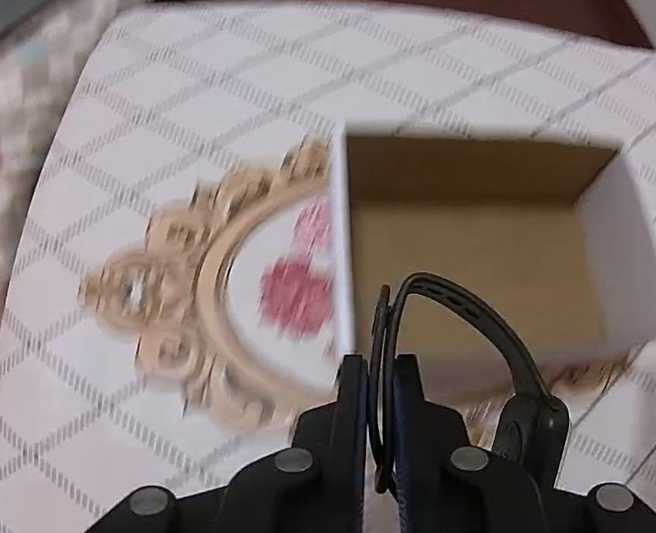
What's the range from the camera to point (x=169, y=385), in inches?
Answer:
Roughly 9.8 in.
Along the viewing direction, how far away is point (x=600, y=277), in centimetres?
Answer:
Estimated at 26.9 cm.
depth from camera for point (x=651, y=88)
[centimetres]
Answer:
Somewhere near 35.8 cm.
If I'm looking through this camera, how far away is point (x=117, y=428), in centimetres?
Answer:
23.6 cm or so.
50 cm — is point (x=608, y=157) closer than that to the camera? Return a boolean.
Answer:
true
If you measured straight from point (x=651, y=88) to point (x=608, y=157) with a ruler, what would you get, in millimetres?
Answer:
Around 210 mm, point to point.
